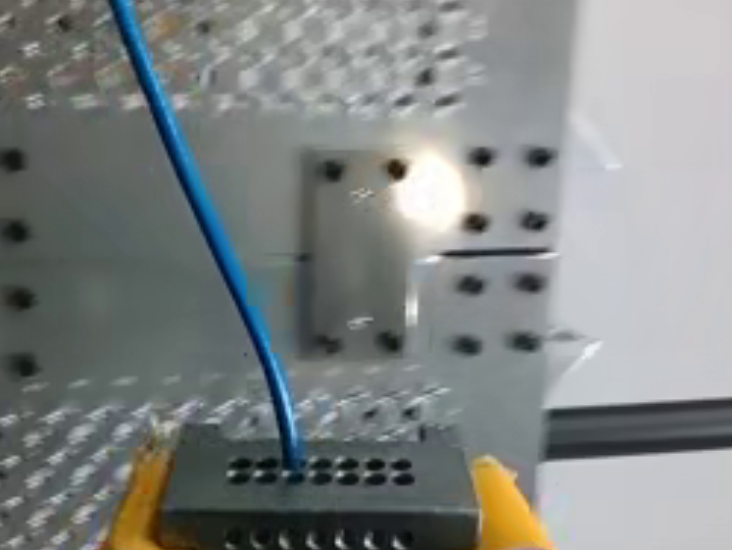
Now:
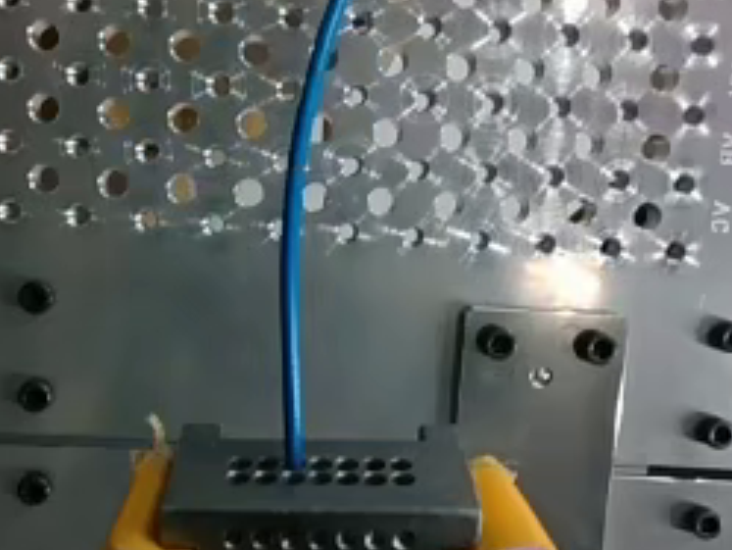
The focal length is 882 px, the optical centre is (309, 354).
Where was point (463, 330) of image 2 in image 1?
[306, 165]
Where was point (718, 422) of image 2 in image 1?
[479, 216]
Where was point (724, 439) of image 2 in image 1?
[482, 228]
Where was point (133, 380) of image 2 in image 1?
[86, 213]
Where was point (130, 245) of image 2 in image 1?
[76, 116]
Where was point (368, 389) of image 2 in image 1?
[250, 209]
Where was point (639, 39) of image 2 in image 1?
out of view
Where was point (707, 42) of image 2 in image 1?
out of view
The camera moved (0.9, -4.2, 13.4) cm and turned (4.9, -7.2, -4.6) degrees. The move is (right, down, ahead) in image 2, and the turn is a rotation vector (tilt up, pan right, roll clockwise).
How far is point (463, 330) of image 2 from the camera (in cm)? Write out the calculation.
Same point in image 1: (306, 165)
Lens distortion: small
Without the rotation = (306, 165) rotated by (-4.9, 7.2, 4.6) degrees = (429, 246)
Disparity in y = 246 - 330 = -84 px
Pixels from centre = 246 - 354 = -108 px
Depth = (focal length * move down - pixels from centre * move ahead) / disparity = (882 * (-4.2) - (-108) * 13.4) / (-84) = (-3704.4 - (-1447.2)) / (-84) = -2257.2 / (-84) = 26.9 cm
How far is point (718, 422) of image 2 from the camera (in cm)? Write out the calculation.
Same point in image 1: (479, 216)
Lens distortion: small
Without the rotation = (479, 216) rotated by (-4.9, 7.2, 4.6) degrees = (603, 308)
Disparity in x = 603 - 718 = -115 px
Pixels from centre = 603 - 309 = 294 px
Depth = (focal length * move right - pixels from centre * move ahead) / disparity = (882 * 0.9 - 294 * 13.4) / (-115) = (793.8 - 3939.6) / (-115) = -3145.8 / (-115) = 27.4 cm
